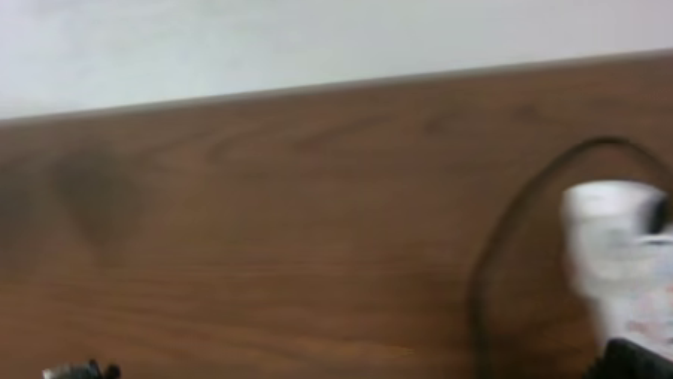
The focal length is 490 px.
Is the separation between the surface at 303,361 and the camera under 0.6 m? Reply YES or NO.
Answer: YES
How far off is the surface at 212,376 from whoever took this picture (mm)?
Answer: I'd estimate 351 mm.
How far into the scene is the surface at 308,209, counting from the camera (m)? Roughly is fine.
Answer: 0.45 m or so.
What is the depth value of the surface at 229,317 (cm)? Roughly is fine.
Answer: The camera is 38 cm from the surface at 229,317.
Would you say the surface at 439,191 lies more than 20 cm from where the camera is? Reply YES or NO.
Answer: YES
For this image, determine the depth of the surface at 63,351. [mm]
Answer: 394 mm, roughly.
